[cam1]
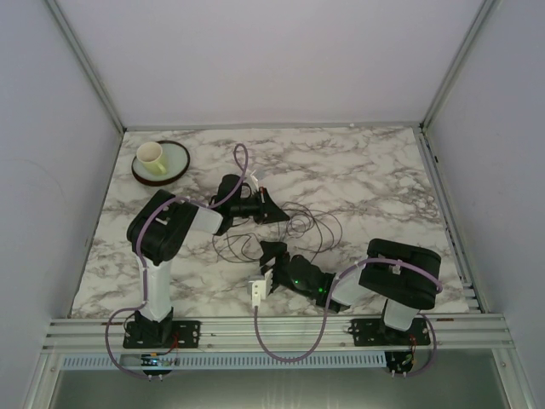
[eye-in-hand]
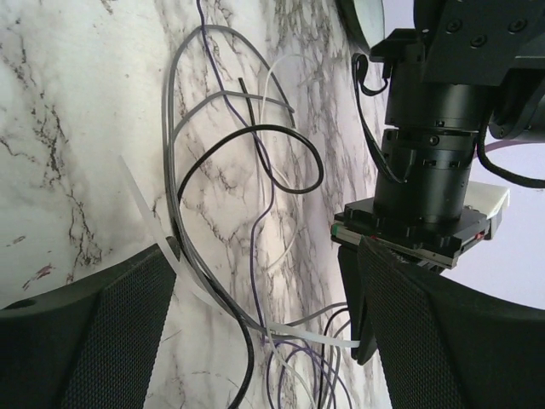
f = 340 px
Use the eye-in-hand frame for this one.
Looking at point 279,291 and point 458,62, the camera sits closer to point 458,62.
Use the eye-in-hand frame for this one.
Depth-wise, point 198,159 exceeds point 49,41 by 0.066m.
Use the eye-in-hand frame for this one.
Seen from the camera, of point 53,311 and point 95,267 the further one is point 95,267.
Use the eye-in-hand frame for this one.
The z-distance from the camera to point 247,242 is 0.233m.
